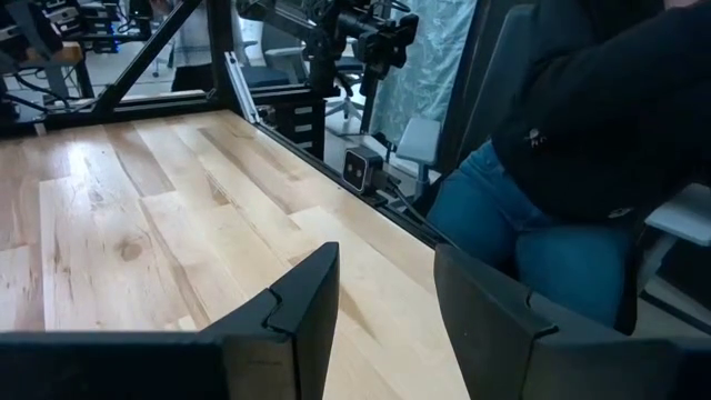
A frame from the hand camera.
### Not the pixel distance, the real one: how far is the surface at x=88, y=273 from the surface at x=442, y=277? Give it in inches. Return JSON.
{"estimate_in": 13.4}

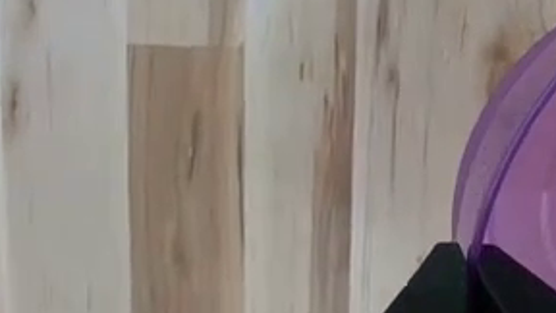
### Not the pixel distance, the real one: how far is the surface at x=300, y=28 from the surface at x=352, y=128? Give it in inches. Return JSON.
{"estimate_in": 1.8}

